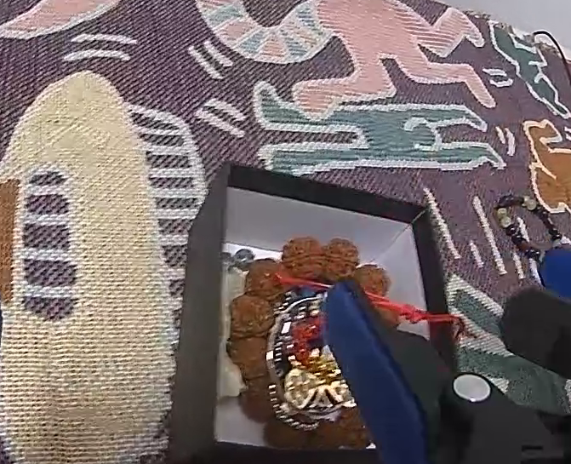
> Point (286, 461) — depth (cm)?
18
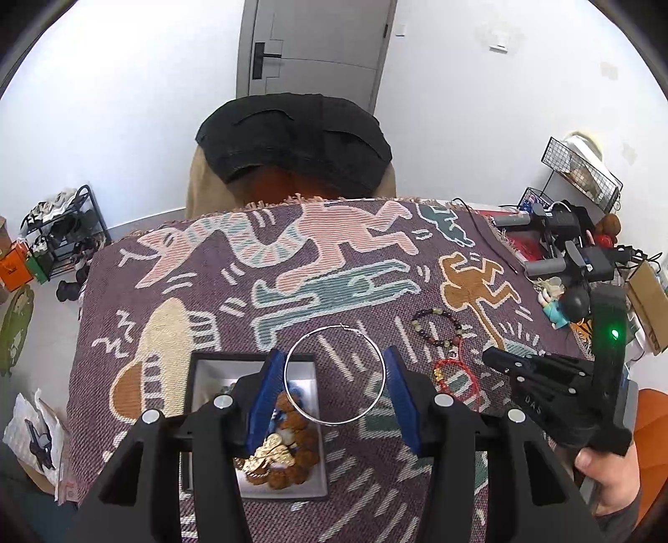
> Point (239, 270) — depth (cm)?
33
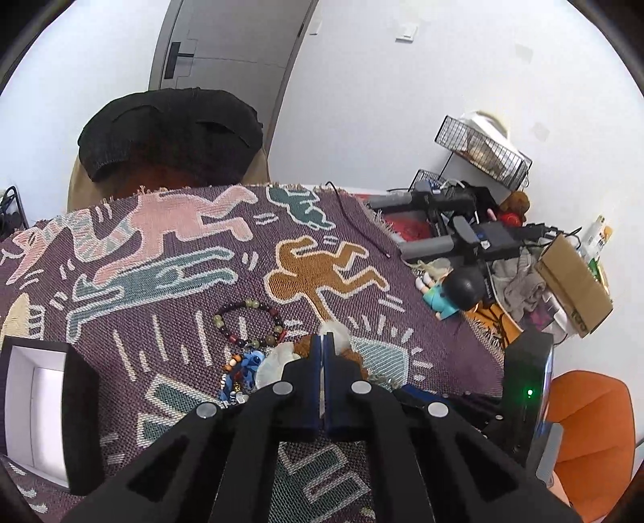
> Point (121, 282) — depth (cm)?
22
